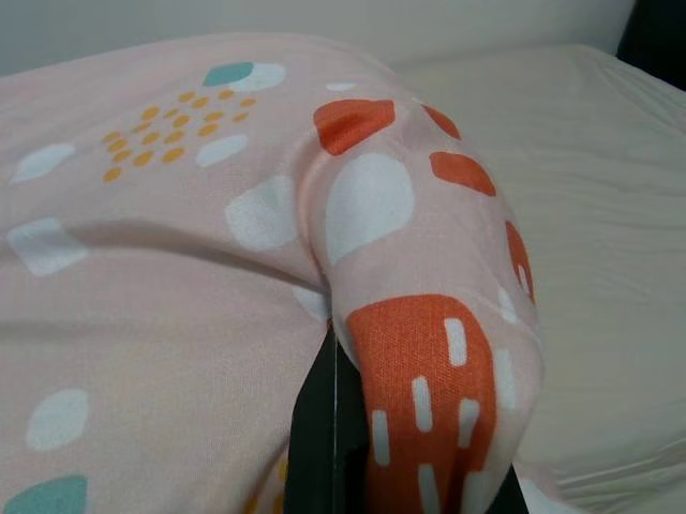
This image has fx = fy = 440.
Operator: How far back from the lens is the surface at (x=629, y=34)? Answer in centimetres.
Robot: The estimated depth of the surface at (x=629, y=34) from the camera is 89.8 centimeters.
Operator: What's the straight distance from the surface at (x=120, y=459) over to the surface at (x=59, y=96)? Answer in centimetres.
Robot: Straight-line distance, the surface at (x=120, y=459) to the surface at (x=59, y=96): 16.8 centimeters.
Operator: Looking at this photo, is the surface at (x=120, y=459) or the surface at (x=59, y=96) farther from where the picture was taken?
Robot: Of the surface at (x=120, y=459) and the surface at (x=59, y=96), the more remote from the camera is the surface at (x=59, y=96).
Operator: closer to camera: the surface at (x=81, y=451) or the surface at (x=98, y=256)?
Robot: Of the two, the surface at (x=81, y=451) and the surface at (x=98, y=256), the one nearest the camera is the surface at (x=81, y=451).
Operator: Could you estimate how far the surface at (x=639, y=69) is from the camera? Answer in centimetres.
Robot: The camera sees the surface at (x=639, y=69) at a depth of 87.9 centimeters.
Operator: If I drew a straight line from the surface at (x=639, y=69) to the surface at (x=180, y=148), how long would it be? Answer in centimetres.
Robot: The segment joining the surface at (x=639, y=69) and the surface at (x=180, y=148) has a length of 104.6 centimeters.
Operator: Looking at this photo, what's the depth of the surface at (x=180, y=148)? Answer in centimetres.
Robot: The distance between the lens and the surface at (x=180, y=148) is 13.6 centimeters.
Operator: how far apart the surface at (x=629, y=34) and the surface at (x=98, y=256)
Answer in centimetres.
Robot: The vector from the surface at (x=629, y=34) to the surface at (x=98, y=256) has a length of 111.8 centimeters.
